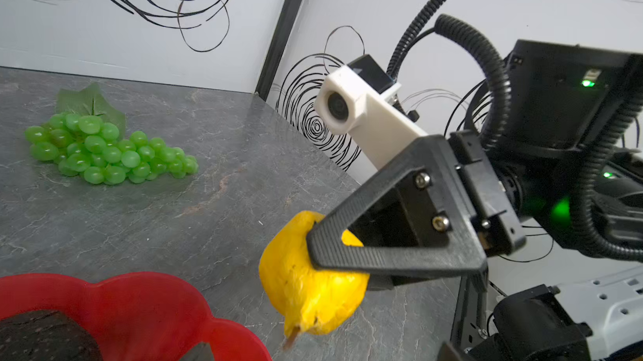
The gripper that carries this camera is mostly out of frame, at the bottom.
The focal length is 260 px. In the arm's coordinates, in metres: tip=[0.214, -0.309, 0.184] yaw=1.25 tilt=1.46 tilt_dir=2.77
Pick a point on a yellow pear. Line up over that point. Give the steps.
Yellow pear: at (302, 290)
Where the gripper would land: below the image
Gap right in the image ≈ -0.012 m
Gap up in the image ≈ 0.020 m
Image right, in the arm's axes = (cos(yaw), sin(yaw)) = (cos(1.25), sin(1.25)) = (0.315, 0.949)
Image up, in the arm's axes = (-sin(yaw), cos(yaw)) = (-0.949, 0.315)
Move = gap right · image right + gap up · image up = -0.012 · (0.315, 0.949) + 0.020 · (-0.949, 0.315) = (-0.023, -0.005) m
Target = tip + move = (0.214, -0.309) + (-0.023, -0.005) = (0.191, -0.314) m
Length of the move = √((-0.023)² + (-0.005)²) = 0.024 m
Lined up already (within 0.02 m)? 0.024 ≥ 0.02, so no
